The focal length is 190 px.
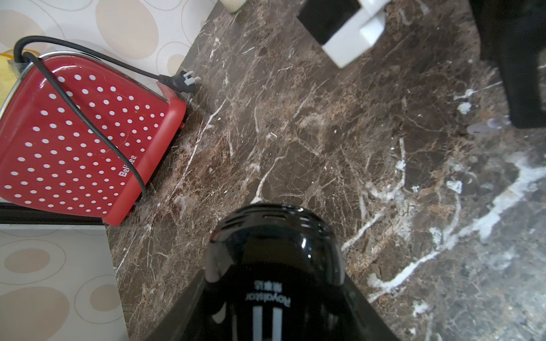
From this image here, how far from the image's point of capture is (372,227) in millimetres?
174

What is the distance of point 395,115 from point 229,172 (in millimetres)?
212

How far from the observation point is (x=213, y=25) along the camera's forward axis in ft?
1.328

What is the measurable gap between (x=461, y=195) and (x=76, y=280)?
2.094 feet

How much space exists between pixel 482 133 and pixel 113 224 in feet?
1.804

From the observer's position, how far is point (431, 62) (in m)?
0.180

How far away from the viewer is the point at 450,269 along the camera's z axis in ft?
0.467

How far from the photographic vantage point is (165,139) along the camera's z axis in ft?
1.142

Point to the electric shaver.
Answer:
(272, 260)

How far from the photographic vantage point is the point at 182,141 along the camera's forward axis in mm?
364

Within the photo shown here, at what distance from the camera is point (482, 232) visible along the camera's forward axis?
139 mm

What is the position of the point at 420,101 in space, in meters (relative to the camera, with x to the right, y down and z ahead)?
(0.139, -0.060, 0.177)

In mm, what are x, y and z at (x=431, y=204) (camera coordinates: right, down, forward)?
(132, 27, 157)

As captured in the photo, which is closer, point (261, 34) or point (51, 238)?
point (261, 34)

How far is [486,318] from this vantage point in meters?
0.128

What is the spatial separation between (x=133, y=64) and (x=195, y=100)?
0.190 meters

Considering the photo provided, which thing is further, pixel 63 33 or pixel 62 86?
pixel 63 33

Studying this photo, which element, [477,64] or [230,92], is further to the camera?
[230,92]
